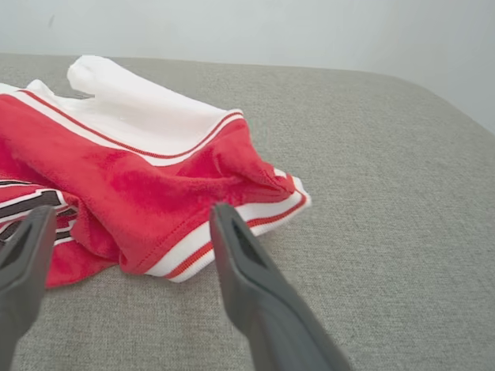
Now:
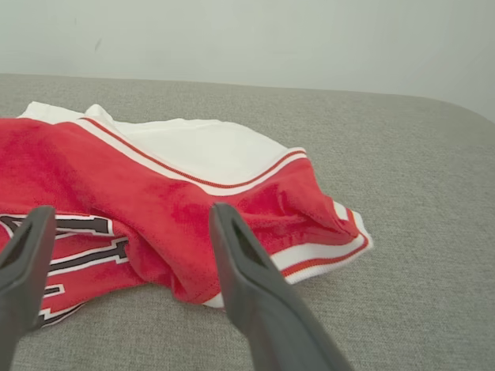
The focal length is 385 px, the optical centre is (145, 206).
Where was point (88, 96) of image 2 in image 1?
[35, 73]
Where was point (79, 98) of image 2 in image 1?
[25, 75]
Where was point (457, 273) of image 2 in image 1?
[396, 239]
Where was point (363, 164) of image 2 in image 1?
[310, 136]
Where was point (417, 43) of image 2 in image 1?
[368, 20]
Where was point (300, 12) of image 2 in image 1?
out of view
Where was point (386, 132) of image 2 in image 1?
[334, 105]
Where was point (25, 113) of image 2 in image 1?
out of view
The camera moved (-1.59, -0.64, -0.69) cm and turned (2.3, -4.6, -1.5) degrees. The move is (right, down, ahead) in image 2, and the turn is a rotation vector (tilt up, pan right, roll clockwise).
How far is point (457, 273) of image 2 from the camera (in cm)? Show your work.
Match in image 1: (396, 239)
Lens distortion: too large to triangulate
Estimated depth: about 21.6 cm
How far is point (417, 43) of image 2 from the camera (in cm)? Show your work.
Match in image 1: (368, 20)
Lens distortion: too large to triangulate
Estimated depth: about 55.7 cm
